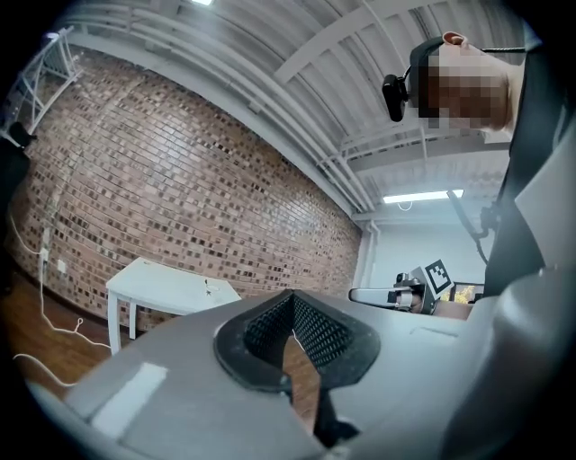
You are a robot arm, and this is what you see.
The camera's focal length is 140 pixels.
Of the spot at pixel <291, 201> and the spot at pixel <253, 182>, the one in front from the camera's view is the spot at pixel <253, 182>.
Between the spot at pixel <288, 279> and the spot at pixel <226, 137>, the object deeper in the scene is the spot at pixel <288, 279>.
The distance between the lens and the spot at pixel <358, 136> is five feet.
